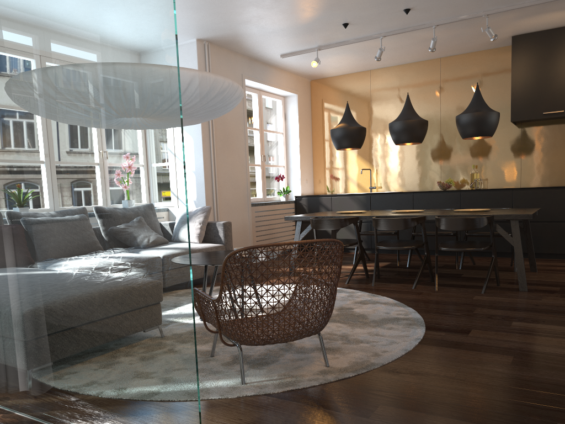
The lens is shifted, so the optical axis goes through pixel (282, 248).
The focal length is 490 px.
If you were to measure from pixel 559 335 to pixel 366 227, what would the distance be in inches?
169

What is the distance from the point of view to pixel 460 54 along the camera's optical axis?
6906 mm

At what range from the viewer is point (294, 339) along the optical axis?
2467 millimetres

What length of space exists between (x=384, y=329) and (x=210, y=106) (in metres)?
1.84

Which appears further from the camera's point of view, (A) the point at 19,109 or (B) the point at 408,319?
(B) the point at 408,319

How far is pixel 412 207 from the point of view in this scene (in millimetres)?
6808

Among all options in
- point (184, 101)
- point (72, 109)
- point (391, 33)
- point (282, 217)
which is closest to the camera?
point (72, 109)

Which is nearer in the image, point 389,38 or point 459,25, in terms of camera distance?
point 459,25

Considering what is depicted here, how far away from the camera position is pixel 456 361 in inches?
104

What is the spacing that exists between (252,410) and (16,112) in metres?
1.58

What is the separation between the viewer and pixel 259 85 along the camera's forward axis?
704cm

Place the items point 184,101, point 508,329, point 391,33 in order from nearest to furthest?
point 184,101, point 508,329, point 391,33

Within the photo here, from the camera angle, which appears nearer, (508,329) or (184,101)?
(184,101)

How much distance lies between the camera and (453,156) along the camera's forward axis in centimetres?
712

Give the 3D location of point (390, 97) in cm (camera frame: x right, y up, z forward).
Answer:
(166, 231, 749)

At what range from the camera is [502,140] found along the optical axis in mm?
6758

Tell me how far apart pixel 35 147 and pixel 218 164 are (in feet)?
14.1

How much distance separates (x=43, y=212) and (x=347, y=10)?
13.8ft

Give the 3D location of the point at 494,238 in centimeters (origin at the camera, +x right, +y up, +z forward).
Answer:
(191, 9, 440)

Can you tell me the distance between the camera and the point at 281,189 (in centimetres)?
2813

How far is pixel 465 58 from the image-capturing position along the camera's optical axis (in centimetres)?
687

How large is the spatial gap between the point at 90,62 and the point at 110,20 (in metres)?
0.16

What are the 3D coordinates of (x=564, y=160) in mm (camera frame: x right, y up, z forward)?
(3697, 1152, 6404)
